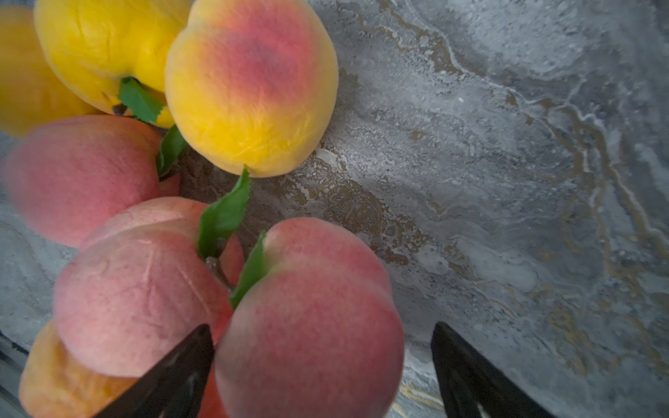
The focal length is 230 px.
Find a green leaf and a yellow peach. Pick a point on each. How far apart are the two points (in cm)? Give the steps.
Green leaf: pixel (145, 106), depth ≈ 11.5 cm
Yellow peach: pixel (252, 73), depth ≈ 8.2 cm
Difference in the image plane ≈ 6.3 cm
Depth difference = 11.5 - 8.2 = 3.3 cm
Straight-line distance = √(difference in the image plane² + depth difference²) = √(6.3² + 3.3²) = 7.1 cm
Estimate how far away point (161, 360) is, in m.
0.07
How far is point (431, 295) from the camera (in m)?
0.13
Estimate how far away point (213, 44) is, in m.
0.08
